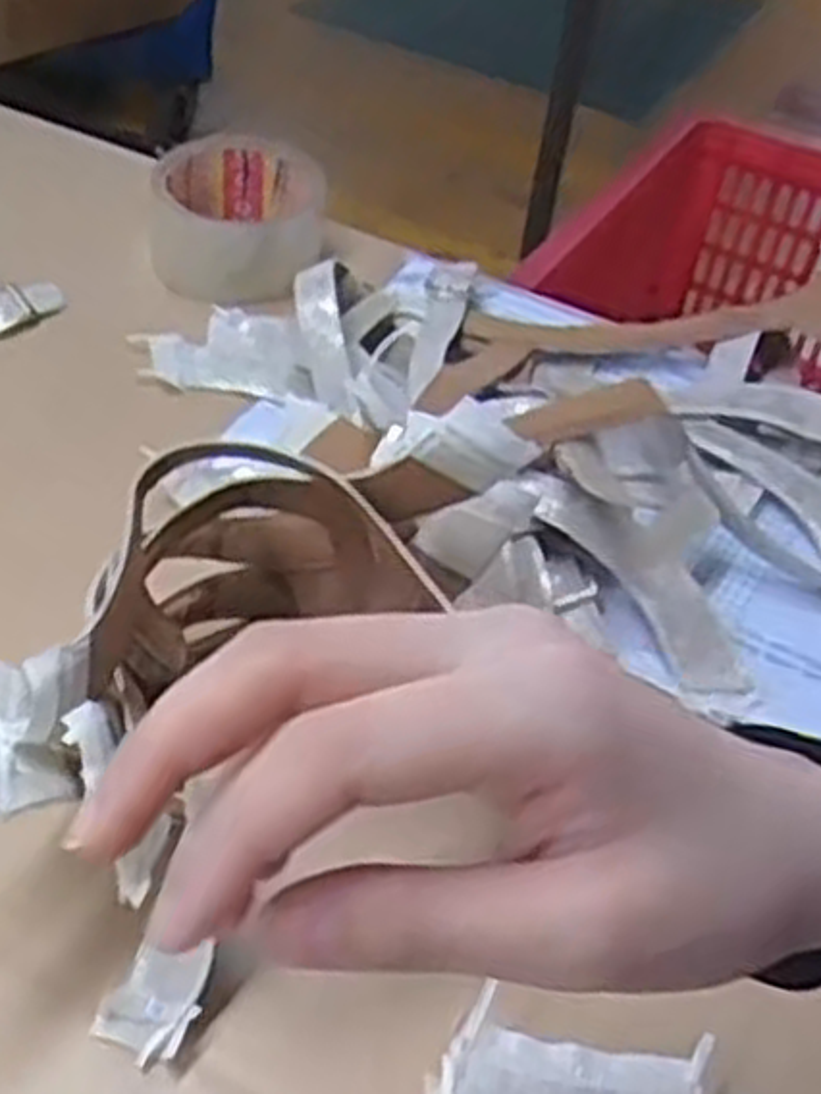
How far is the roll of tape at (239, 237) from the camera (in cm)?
74.1
